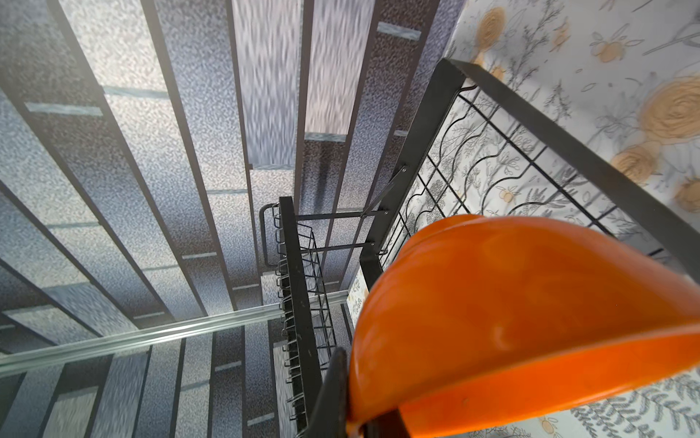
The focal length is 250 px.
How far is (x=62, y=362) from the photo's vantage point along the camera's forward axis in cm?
67.4

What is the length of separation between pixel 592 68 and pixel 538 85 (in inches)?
1.75

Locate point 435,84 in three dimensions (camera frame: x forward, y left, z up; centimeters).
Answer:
(31.1, -10.5, 16.1)

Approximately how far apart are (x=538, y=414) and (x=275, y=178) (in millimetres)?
480

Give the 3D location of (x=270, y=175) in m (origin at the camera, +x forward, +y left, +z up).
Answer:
(0.488, 0.164, 0.083)

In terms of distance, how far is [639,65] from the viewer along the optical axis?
0.609 ft

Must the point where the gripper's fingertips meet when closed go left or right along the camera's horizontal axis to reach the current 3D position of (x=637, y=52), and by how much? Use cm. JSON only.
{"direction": "right", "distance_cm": 21.6}

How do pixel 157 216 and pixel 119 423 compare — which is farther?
pixel 119 423

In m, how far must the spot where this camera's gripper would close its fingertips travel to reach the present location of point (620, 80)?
0.283

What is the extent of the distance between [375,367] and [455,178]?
346mm

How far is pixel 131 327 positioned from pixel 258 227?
51.3cm

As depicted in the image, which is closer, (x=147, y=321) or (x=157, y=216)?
(x=157, y=216)

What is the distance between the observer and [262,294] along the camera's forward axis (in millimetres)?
798

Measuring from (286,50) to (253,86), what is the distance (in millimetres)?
70

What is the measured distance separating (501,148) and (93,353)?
1.086 metres

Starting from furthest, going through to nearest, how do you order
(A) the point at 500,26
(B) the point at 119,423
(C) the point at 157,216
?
(B) the point at 119,423, (C) the point at 157,216, (A) the point at 500,26

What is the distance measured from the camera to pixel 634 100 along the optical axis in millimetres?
190

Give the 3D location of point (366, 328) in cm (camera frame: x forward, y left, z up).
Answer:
(7.9, -0.4, -3.2)

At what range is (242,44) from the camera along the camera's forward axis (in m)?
0.329

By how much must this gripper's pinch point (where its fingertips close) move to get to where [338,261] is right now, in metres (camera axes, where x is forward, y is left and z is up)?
(0.693, 0.048, -0.071)

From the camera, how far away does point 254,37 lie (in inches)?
12.88

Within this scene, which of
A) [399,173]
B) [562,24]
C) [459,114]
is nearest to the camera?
[562,24]

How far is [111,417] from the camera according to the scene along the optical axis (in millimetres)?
630

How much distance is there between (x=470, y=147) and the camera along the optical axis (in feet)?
1.100

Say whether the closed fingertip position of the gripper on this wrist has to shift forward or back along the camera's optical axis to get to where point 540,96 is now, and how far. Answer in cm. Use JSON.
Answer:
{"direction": "forward", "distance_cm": 15.6}

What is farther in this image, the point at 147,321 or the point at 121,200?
the point at 147,321

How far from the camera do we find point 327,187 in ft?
1.803
